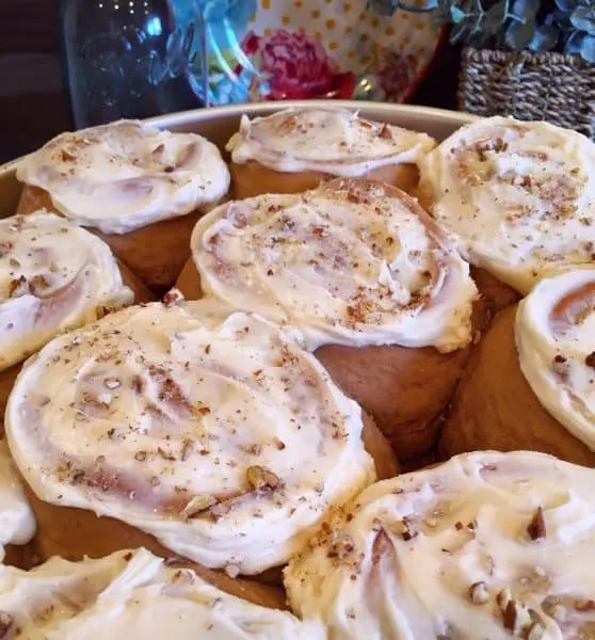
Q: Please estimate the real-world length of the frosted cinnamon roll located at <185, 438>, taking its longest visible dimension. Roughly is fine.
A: around 4 in
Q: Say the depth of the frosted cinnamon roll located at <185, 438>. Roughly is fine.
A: It's about 14 in away.
